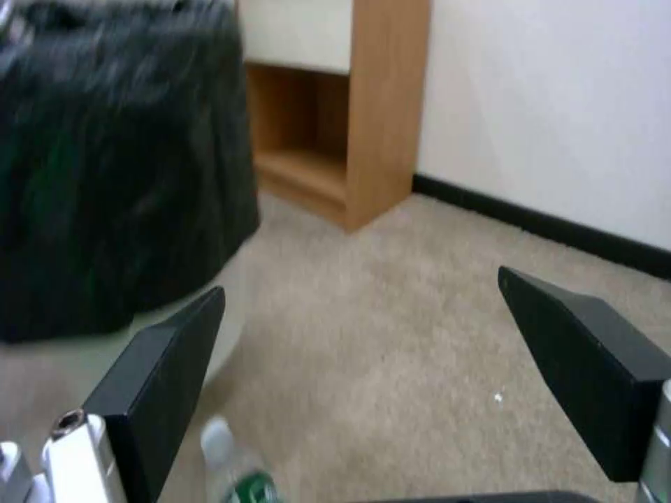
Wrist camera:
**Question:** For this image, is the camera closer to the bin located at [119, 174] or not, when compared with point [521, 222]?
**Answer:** yes

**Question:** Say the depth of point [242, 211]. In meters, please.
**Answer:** That's 0.34 meters.

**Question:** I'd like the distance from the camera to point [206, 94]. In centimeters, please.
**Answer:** Approximately 27 centimeters.

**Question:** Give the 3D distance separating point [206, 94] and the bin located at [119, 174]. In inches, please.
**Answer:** ~3 inches

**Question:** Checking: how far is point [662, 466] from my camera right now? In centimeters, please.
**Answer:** Depth: 7 centimeters.

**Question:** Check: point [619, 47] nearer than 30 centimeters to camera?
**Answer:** no

